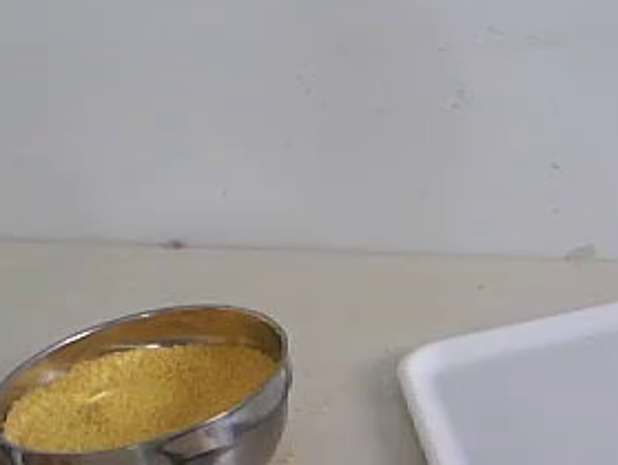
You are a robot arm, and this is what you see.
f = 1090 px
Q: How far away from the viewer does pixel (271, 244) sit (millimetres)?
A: approximately 818 millimetres
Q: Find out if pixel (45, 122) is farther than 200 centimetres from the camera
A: no
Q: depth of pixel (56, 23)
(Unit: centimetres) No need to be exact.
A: approximately 80 centimetres
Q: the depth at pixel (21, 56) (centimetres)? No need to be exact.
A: approximately 83 centimetres
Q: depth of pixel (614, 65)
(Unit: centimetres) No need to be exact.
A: approximately 64 centimetres
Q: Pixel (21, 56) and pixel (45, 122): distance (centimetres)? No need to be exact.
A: approximately 5 centimetres
